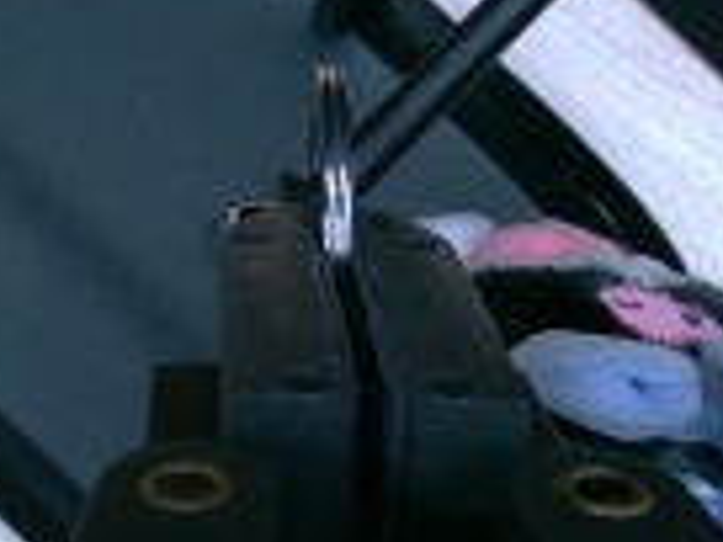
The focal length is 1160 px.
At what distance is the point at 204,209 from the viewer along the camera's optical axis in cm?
28.9

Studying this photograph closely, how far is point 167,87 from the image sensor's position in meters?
0.288

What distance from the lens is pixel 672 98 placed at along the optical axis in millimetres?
301

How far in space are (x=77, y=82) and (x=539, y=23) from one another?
11.8 cm

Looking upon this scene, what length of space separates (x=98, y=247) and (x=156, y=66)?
0.048 meters

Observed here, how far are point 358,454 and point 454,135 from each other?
21.5 centimetres

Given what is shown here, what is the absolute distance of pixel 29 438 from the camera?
0.933ft

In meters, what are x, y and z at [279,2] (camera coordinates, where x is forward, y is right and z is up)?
(0.290, -0.021, 0.068)

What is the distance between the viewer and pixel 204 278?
28.9cm

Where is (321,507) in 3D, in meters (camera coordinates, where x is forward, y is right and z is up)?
(0.081, -0.003, -0.016)

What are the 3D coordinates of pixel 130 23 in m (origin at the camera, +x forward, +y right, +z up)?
(0.287, -0.059, 0.062)

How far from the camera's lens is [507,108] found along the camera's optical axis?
289mm

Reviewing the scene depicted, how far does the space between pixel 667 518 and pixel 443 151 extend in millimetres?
223

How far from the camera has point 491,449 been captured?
0.081 meters

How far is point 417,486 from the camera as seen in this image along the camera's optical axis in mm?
80

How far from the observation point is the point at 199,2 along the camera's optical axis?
28.9 cm

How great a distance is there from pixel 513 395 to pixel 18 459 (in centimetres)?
22.8
